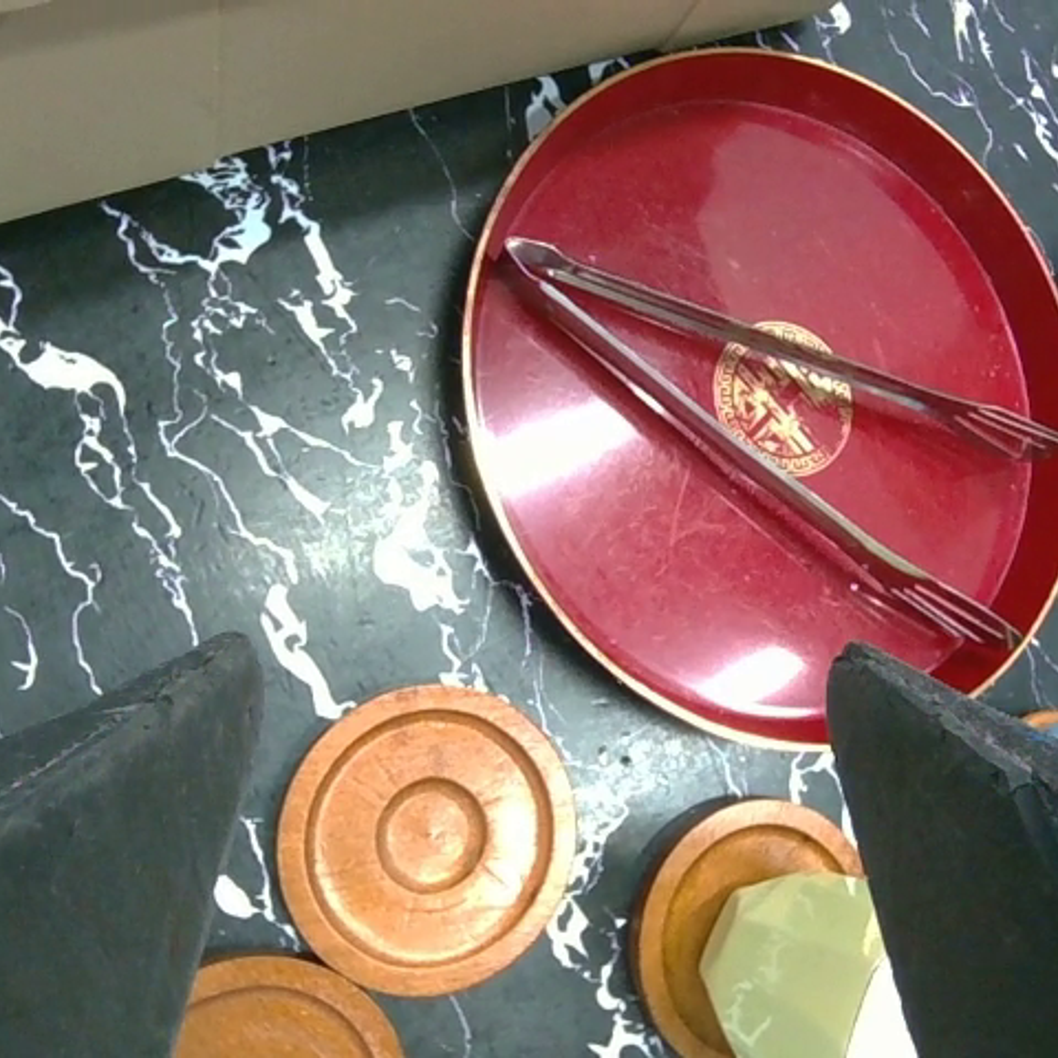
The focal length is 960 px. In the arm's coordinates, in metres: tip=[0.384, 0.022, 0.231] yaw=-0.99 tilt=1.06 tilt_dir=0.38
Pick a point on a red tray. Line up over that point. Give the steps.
Red tray: pixel (739, 175)
Going straight down, the gripper lands at: (350, 668)
Error right in the picture ≈ 0.166 m
Error up in the picture ≈ 0.221 m
Picture right, in the arm's axes = (cos(yaw), sin(yaw)) = (cos(-0.99), sin(-0.99)) = (0.549, -0.836)
Picture up, in the arm's axes = (-sin(yaw), cos(yaw)) = (0.836, 0.549)
Move = error right * picture right + error up * picture up = 0.166 * (0.549, -0.836) + 0.221 * (0.836, 0.549) = (0.276, -0.017) m
Goal = tip + move = (0.384, 0.022) + (0.276, -0.017) = (0.660, 0.005) m
Distance to move = sqrt(0.276^2 + (-0.017)^2) = 0.277 m
Lined up before moving (within 0.02 m)? 0.277 >= 0.02, so no
